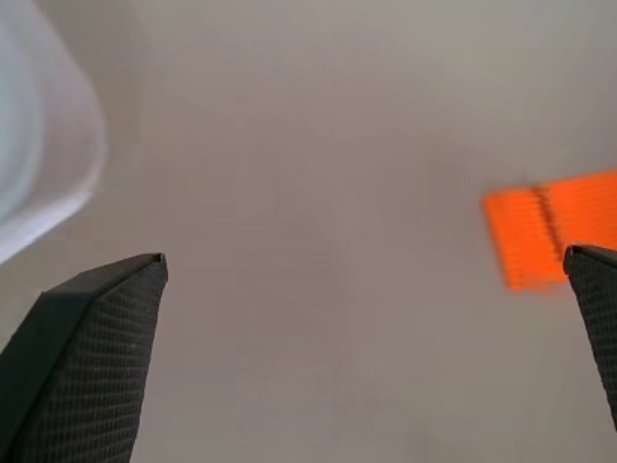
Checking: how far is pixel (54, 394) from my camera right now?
6.3 centimetres

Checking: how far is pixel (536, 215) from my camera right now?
15.2 centimetres

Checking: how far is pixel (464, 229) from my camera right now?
14.8 centimetres

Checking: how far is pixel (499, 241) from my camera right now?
14.8 centimetres

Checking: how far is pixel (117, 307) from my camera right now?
7.9 centimetres

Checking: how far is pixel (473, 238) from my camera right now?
14.8 centimetres

